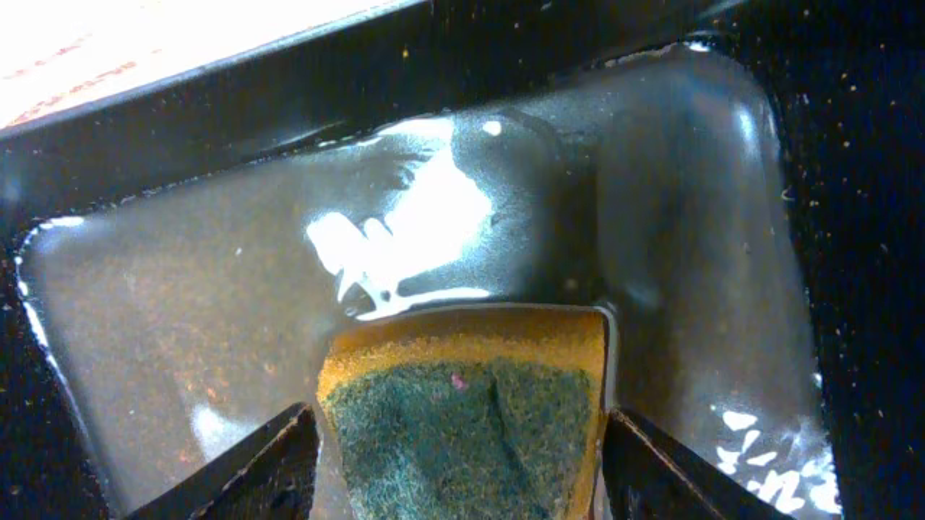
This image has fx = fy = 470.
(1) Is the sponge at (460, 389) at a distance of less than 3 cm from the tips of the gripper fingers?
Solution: yes
